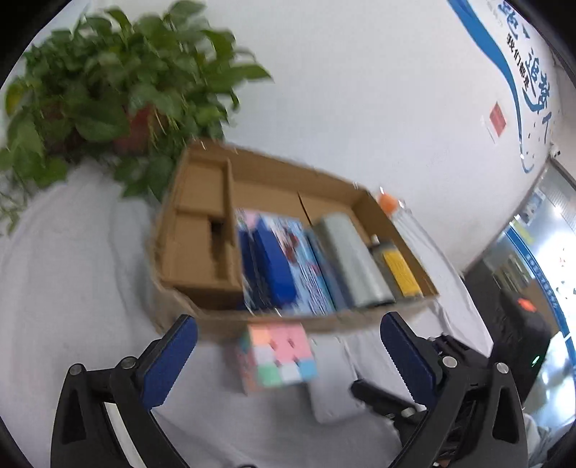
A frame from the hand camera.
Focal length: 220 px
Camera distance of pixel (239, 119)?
55.1 cm.
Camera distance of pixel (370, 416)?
21.2 cm.
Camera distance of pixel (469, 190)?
103.2 cm.
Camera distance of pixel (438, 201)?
103.6 cm.
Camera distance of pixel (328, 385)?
22.6 cm.
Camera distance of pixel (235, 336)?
21.4 cm.
